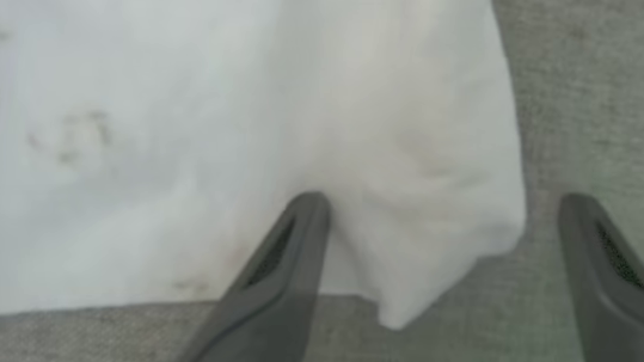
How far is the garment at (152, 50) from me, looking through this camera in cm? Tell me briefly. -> The camera is 9.1 centimetres from the garment at (152, 50).
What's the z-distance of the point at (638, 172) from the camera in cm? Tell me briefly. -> It's roughly 10.4 centimetres from the lens.
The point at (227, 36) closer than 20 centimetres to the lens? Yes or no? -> yes
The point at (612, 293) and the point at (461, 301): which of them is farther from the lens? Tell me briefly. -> The point at (461, 301) is the more distant one.
